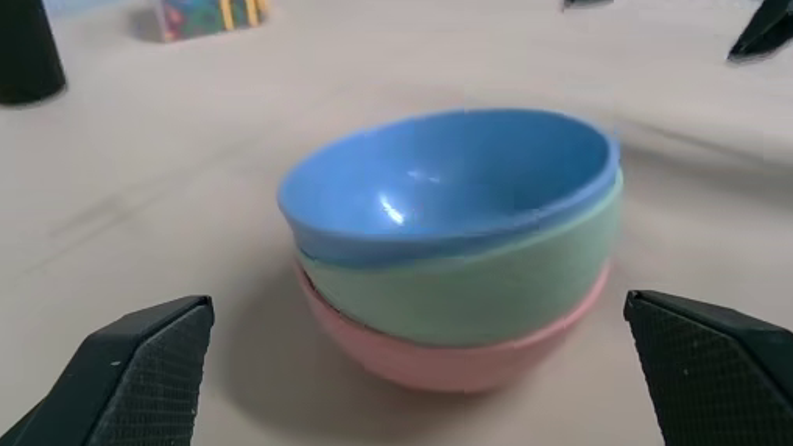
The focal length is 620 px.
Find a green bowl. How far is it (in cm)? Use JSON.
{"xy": [500, 293], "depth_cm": 20.6}
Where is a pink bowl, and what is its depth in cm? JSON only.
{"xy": [429, 368], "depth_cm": 22.7}
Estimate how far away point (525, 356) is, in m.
0.22
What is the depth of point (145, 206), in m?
0.41
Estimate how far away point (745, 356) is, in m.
0.07
